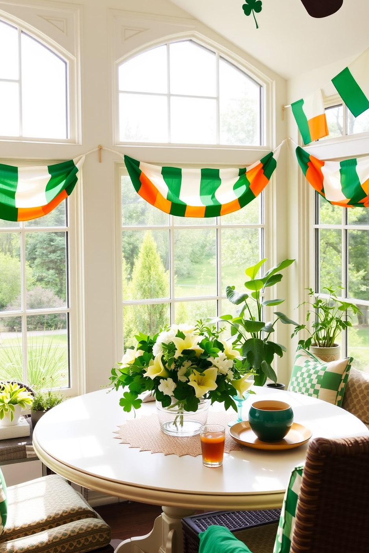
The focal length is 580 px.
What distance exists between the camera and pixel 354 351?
3.47 meters

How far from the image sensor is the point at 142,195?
11.3 ft

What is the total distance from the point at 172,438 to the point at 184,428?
60mm

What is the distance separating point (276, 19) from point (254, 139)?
33.4 inches

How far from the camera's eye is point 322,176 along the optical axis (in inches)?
136

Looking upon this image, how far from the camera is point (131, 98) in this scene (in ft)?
11.7

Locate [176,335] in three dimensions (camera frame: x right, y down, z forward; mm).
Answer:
(-28, 211, 2067)

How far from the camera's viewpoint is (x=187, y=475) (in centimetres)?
181

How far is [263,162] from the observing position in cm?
373

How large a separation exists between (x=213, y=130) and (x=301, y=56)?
0.69 meters

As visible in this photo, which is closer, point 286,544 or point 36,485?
point 286,544

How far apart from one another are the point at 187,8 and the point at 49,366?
234 centimetres

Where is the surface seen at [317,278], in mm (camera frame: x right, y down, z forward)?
(867, 14, 3769)

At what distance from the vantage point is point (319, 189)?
136 inches

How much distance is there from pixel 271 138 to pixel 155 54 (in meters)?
0.93

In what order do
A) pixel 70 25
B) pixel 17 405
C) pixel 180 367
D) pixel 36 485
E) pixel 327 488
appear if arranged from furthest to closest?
pixel 70 25 > pixel 17 405 > pixel 36 485 > pixel 180 367 > pixel 327 488

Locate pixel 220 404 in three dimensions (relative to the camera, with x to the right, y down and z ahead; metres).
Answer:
(0.16, 0.58, 2.60)

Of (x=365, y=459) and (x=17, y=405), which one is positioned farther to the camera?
(x=17, y=405)

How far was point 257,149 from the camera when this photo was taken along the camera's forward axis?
386 centimetres

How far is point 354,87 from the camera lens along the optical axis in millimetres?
3054

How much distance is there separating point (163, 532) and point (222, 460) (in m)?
0.72

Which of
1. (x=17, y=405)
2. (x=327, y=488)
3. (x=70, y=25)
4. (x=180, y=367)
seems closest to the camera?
(x=327, y=488)
